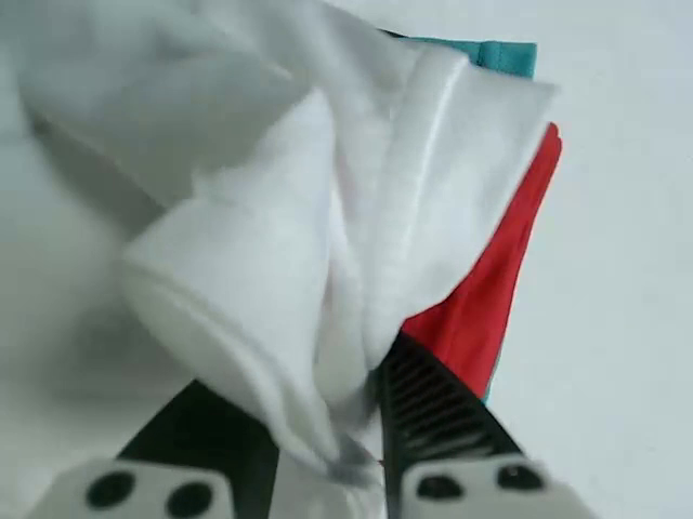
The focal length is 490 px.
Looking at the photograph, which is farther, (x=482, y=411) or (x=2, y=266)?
(x=2, y=266)

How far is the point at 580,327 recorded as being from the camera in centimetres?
26.1

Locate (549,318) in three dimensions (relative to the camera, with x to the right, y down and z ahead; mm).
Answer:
(100, 31, 256)

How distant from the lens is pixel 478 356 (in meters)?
0.168

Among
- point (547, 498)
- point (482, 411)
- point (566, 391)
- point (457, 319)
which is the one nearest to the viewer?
point (547, 498)

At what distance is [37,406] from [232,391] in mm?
143

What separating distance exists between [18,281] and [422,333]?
16.9 centimetres

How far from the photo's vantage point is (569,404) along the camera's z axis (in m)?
0.258

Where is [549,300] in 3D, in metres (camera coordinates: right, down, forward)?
(0.100, 0.021, 0.256)

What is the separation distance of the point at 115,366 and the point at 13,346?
41 millimetres

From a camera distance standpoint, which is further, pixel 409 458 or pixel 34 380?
pixel 34 380

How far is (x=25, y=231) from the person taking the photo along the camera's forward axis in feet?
0.672

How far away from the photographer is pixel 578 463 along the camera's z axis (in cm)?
25.9

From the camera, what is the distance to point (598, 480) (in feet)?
0.860

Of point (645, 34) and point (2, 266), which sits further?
point (645, 34)

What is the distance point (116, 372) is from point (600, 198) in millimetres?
255

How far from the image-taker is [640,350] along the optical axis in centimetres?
27.1

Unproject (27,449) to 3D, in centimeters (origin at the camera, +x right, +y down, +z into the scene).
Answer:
(-13.9, 8.0, 20.4)

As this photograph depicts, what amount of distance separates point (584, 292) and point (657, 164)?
0.282 ft

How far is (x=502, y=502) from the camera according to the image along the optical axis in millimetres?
78

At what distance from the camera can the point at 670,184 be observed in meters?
0.277

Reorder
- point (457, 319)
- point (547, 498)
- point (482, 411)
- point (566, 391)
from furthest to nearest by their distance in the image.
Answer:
1. point (566, 391)
2. point (457, 319)
3. point (482, 411)
4. point (547, 498)
